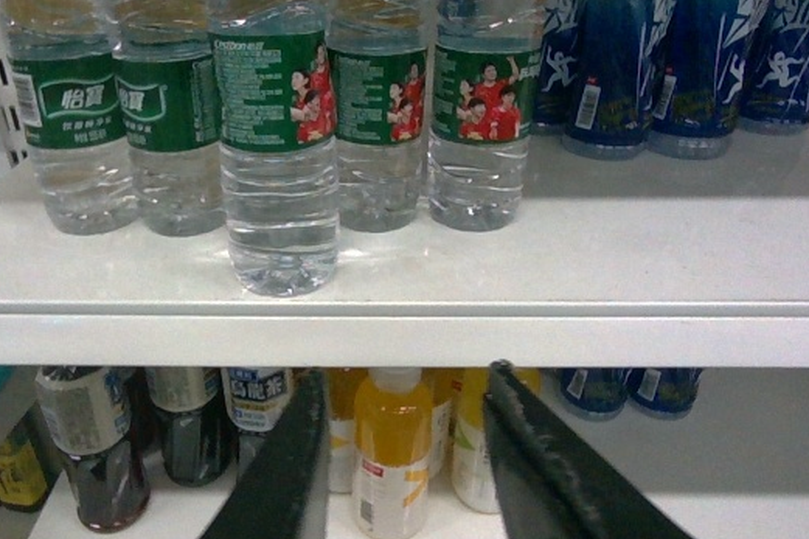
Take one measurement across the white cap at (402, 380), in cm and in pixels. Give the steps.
Real span ~ 3.5 cm
Edge pixels: (373, 380), (420, 380)
Span in pixels = 420 - 373 = 47 px
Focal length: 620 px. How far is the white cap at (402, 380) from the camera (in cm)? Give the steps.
Depth = focal length * real span / span in pixels = 620 * 3.5 / 47 = 46.2 cm
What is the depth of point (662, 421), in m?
0.66
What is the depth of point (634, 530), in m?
0.06
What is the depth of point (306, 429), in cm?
8.3
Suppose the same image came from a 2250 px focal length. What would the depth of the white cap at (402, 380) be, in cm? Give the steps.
Depth = focal length * real span / span in pixels = 2250 * 3.5 / 47 = 167.6 cm
